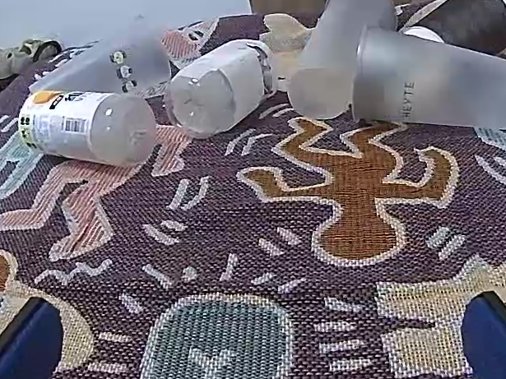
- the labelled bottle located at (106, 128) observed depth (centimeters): 40.5
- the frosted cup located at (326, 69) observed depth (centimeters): 43.9
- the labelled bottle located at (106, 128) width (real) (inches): 2.3
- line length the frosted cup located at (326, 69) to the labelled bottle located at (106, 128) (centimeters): 19.6
